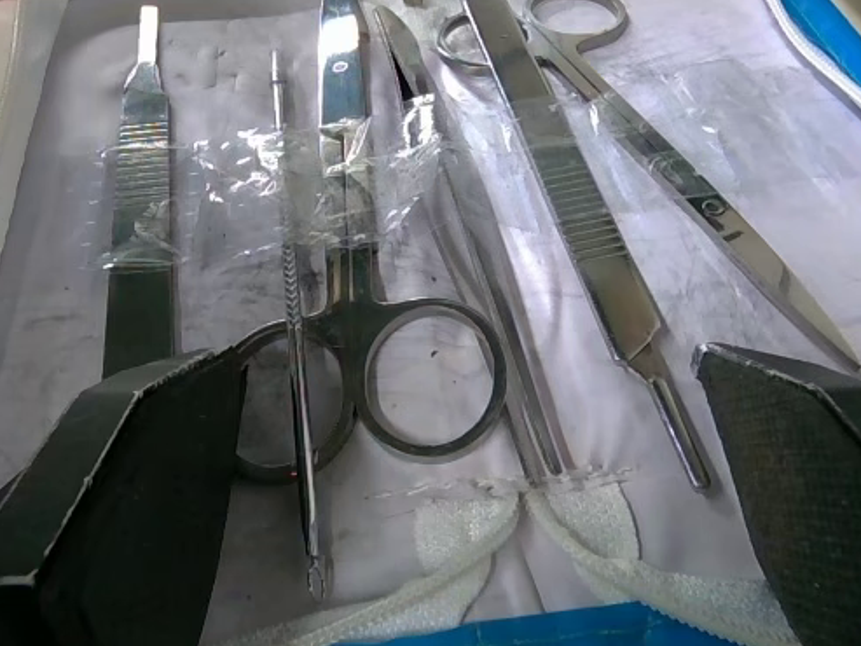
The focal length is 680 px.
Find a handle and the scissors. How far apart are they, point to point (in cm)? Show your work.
Handle: at (676, 419), depth: about 9.7 cm
Scissors: at (357, 322), depth: about 11.0 cm
Gap in the image plane: about 4.9 cm
Depth gap = 11.0 - 9.7 = 1.3 cm
Total distance = sqrt(gap in the image plane^2 + depth gap^2) = sqrt(4.9^2 + 1.3^2) = 5.1 cm
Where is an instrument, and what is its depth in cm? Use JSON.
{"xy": [622, 301], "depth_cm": 11.0}
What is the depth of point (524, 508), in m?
0.092
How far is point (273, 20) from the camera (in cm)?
16.2
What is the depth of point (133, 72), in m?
0.151
